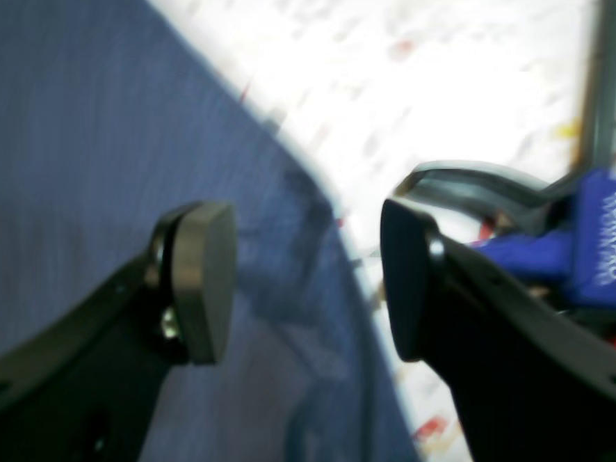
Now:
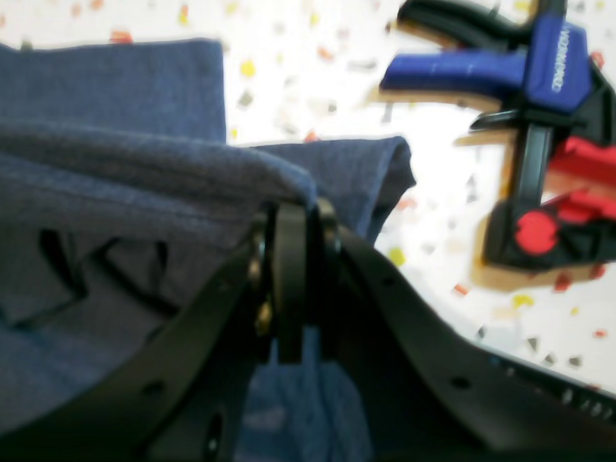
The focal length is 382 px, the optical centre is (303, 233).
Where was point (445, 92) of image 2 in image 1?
hidden
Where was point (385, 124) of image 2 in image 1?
hidden
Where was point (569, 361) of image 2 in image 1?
out of view
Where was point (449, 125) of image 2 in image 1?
hidden
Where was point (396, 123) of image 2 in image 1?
hidden
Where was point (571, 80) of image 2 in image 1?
out of view
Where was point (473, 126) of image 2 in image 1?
hidden
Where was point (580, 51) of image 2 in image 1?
out of view
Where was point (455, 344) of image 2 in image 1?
on the gripper
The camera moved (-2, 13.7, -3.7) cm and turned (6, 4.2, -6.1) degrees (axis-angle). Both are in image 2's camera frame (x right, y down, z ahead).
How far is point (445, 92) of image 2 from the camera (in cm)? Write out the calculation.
Same point in image 1: hidden, so can't triangulate
Estimated depth ≈ 23.8 cm
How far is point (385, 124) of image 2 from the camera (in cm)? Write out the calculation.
Same point in image 1: hidden, so can't triangulate
Estimated depth ≈ 23.3 cm
